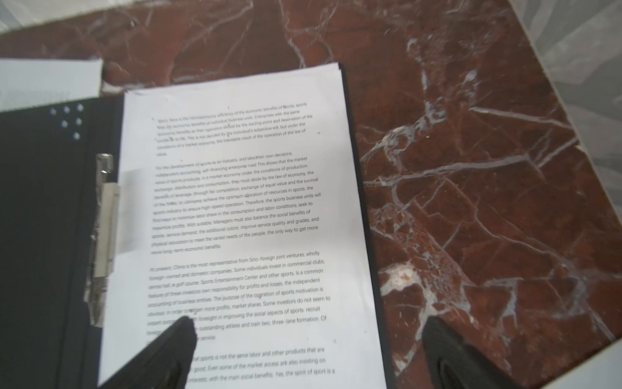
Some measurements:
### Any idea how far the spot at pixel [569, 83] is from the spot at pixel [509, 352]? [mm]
229mm

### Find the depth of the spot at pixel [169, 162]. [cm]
21.2cm

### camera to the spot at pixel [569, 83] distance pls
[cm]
21.9cm

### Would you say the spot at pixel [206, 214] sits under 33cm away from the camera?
yes

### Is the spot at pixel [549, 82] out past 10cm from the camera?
yes

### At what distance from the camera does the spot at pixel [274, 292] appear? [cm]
18.2cm

